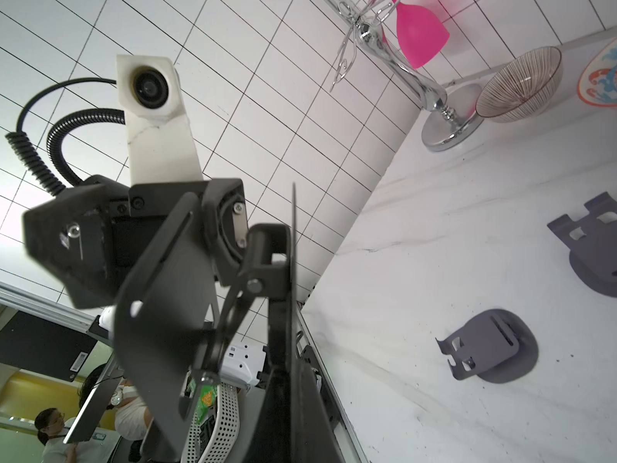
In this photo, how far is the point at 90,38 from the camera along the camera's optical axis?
55.4cm

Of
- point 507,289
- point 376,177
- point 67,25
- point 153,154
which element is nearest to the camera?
point 153,154

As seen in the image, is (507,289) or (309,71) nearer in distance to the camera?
(507,289)

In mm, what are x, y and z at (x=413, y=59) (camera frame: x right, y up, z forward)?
(231, 359, 595)

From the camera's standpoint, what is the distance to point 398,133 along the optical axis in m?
0.835

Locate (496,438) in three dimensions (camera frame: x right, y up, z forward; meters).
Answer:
(0.210, -0.217, 0.306)

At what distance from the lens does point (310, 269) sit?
2.767 ft

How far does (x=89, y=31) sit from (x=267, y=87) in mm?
410

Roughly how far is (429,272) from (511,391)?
19.5 centimetres

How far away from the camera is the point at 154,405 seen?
0.201 feet

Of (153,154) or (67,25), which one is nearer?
(153,154)

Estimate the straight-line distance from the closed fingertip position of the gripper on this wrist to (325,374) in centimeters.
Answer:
54.0

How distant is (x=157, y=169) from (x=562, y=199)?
0.477 m

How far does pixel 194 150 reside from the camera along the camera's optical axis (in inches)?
6.80

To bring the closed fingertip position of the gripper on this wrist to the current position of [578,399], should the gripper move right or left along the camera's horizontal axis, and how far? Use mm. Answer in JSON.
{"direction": "right", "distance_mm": 269}

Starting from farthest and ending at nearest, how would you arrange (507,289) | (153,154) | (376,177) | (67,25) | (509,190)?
(376,177) → (67,25) → (509,190) → (507,289) → (153,154)

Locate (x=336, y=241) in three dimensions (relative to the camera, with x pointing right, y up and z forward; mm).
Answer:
(88, -30, 849)

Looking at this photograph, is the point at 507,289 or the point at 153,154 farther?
the point at 507,289

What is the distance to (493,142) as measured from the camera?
0.497 m

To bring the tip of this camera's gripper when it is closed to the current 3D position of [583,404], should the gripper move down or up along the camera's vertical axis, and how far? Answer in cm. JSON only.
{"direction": "down", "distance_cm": 10.5}

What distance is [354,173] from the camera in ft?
2.689

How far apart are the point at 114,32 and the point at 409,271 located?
81.4 cm

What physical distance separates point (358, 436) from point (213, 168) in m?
0.645

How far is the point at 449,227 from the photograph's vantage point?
19.36 inches

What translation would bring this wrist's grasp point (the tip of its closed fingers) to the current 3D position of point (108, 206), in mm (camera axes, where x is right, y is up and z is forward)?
(-114, 65, 52)

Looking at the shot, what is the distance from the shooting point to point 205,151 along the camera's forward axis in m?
0.676

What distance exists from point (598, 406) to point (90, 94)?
95.4 cm
